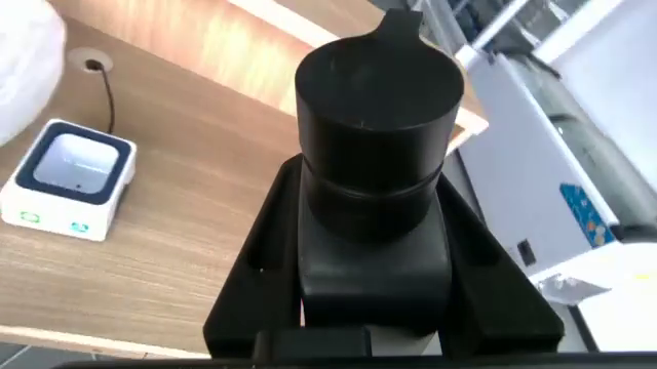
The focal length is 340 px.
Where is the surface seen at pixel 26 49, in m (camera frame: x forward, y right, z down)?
(0.438, -0.400, -0.177)

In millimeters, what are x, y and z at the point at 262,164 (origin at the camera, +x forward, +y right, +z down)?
(604, -119, -33)

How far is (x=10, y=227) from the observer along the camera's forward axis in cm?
36.2

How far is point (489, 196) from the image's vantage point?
7.058 ft

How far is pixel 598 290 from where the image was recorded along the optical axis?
2.056 meters

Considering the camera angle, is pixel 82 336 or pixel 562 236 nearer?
pixel 82 336

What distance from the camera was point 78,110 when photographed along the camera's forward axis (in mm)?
474

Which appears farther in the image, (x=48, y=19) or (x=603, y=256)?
(x=603, y=256)

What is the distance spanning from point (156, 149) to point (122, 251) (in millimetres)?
168

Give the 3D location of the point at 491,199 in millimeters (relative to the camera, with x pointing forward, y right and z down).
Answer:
(2135, 1046, 105)

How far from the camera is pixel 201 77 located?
0.625m

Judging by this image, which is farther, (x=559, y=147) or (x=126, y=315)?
(x=559, y=147)

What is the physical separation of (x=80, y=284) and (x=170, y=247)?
104 mm

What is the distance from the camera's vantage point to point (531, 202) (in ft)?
6.257

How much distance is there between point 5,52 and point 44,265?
0.889 ft

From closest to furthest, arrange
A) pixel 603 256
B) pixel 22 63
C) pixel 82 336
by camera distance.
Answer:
pixel 82 336 → pixel 22 63 → pixel 603 256

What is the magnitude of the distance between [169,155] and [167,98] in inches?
4.65

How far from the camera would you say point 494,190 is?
211.5 centimetres

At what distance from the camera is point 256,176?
583 mm

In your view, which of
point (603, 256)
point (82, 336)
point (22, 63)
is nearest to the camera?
point (82, 336)

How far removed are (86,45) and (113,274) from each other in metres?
0.387

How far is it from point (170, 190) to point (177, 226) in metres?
0.058

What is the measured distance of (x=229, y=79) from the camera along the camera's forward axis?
633 mm
